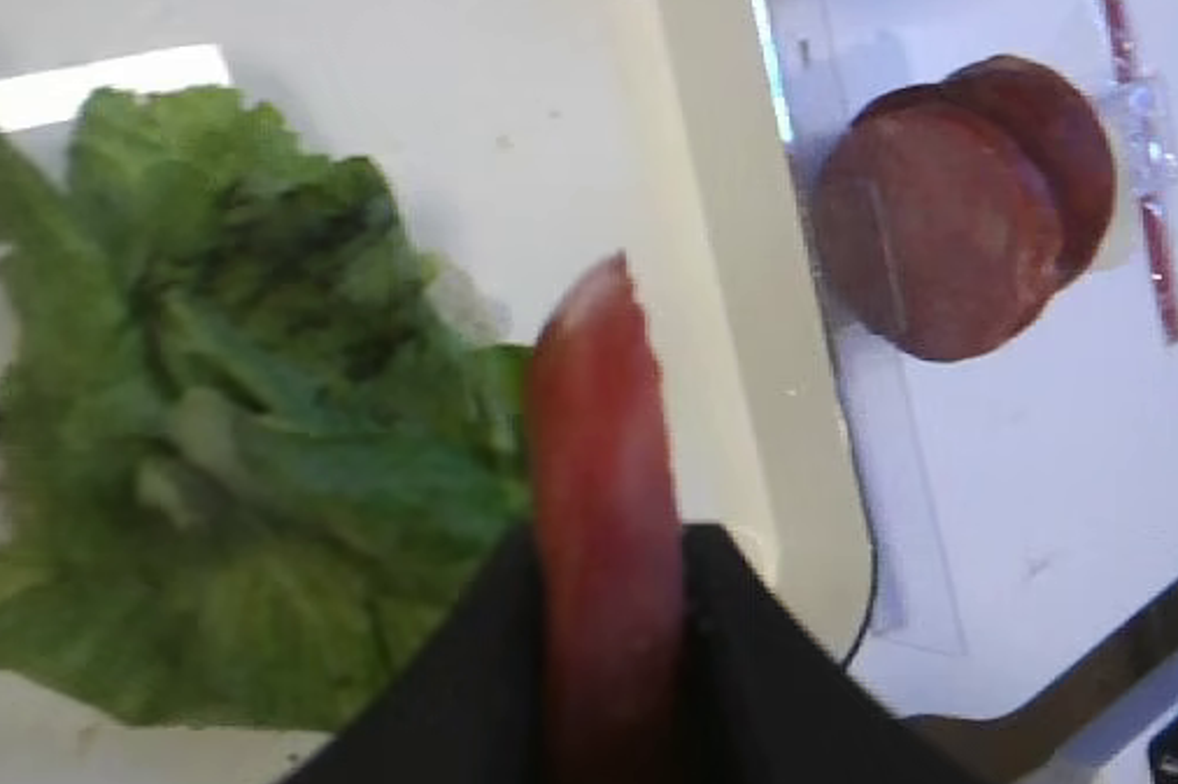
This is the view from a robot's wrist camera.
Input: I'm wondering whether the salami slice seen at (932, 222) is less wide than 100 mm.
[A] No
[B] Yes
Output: B
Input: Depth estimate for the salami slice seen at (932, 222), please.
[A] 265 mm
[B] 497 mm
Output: A
